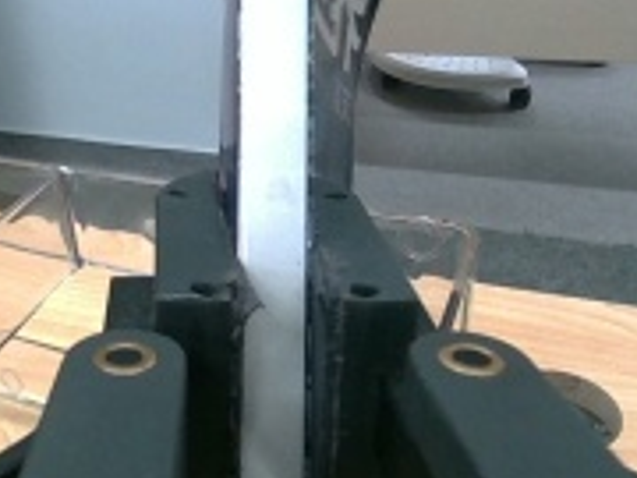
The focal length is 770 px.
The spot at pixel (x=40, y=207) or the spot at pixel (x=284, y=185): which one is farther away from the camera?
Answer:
the spot at pixel (x=40, y=207)
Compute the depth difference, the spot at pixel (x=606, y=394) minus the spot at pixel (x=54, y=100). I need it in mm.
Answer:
-1466 millimetres
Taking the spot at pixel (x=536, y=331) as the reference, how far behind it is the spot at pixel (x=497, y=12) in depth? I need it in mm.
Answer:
984 millimetres
